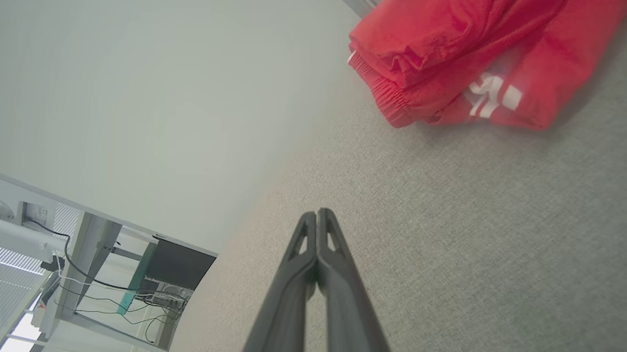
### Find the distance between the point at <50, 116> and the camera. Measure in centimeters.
It's 68.4 cm away.

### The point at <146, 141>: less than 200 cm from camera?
Yes

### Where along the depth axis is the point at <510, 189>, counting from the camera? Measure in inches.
Maybe 6.2 in.

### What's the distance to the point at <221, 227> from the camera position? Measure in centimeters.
Close to 96.9 cm.

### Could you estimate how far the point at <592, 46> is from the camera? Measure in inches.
5.5 in.

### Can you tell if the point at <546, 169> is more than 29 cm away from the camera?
No

